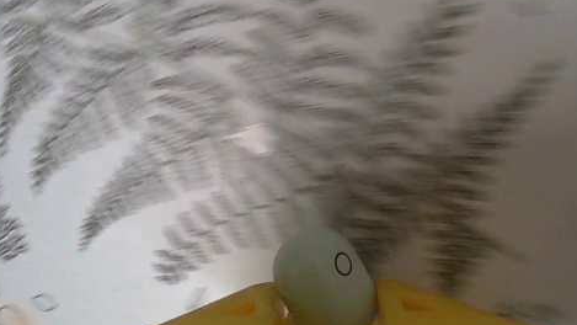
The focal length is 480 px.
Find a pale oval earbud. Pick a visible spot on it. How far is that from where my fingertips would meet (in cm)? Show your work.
Where the fingertips would meet: pixel (328, 304), depth: about 9.3 cm
Pale oval earbud: pixel (325, 287), depth: about 7.8 cm
Forward = object depth - fingertip depth = 7.8 - 9.3 = -1.5 cm
Right of the fingertips: about -0.1 cm
Down from the fingertips: about -0.8 cm
Straight-line distance = sqrt(forward^2 + right^2 + down^2) = sqrt((-1.5)^2 + (-0.1)^2 + (-0.8)^2) = 1.7 cm
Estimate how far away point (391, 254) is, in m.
0.10
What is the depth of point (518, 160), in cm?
8.8
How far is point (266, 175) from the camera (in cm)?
10.1
